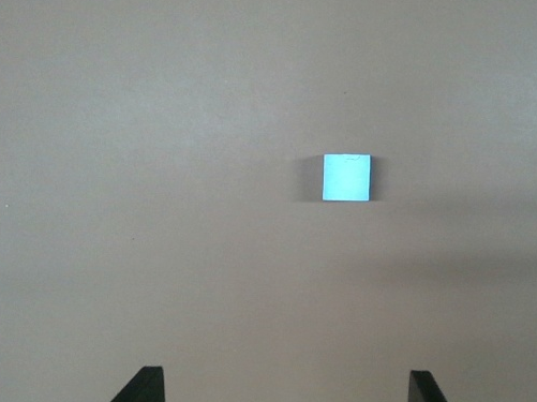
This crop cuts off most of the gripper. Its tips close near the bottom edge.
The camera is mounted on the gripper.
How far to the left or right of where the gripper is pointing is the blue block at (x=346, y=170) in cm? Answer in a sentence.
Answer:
The left-right offset of the blue block at (x=346, y=170) with respect to the end effector is 5.3 centimeters right.
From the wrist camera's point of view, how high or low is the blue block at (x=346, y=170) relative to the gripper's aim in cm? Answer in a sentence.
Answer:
From the hand camera's perspective, the blue block at (x=346, y=170) is offset from the gripper centerline by 11.4 centimeters up.
